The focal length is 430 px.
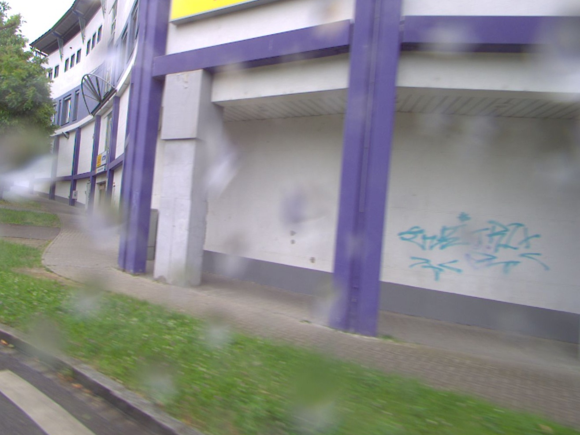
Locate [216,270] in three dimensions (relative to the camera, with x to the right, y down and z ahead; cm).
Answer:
(-181, 124, 1042)

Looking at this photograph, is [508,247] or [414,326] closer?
[414,326]

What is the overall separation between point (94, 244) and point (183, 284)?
277 inches

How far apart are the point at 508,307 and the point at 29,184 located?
5390cm

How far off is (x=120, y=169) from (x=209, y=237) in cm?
1759

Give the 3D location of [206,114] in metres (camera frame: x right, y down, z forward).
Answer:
(-1.64, -1.94, 8.38)

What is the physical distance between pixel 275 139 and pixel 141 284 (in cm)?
427

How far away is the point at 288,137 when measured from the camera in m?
9.77

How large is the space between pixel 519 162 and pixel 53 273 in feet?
29.6

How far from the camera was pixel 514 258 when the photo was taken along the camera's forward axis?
8.61m

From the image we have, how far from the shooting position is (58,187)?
143 ft

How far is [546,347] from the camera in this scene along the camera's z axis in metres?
7.65

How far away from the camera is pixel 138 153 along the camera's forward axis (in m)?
8.91

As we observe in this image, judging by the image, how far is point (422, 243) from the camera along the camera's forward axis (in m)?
8.70

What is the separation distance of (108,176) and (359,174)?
25418 millimetres

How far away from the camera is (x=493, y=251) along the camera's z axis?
28.4ft

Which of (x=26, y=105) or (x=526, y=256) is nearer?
(x=526, y=256)

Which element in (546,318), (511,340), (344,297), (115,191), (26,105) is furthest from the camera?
(115,191)

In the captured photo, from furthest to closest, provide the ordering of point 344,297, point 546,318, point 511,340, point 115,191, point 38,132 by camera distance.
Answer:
point 115,191, point 38,132, point 546,318, point 511,340, point 344,297

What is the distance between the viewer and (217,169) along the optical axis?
34.9ft

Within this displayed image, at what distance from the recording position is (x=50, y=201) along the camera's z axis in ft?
142

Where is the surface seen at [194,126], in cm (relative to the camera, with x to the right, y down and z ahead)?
(-185, -168, 821)

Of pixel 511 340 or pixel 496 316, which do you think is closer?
pixel 511 340
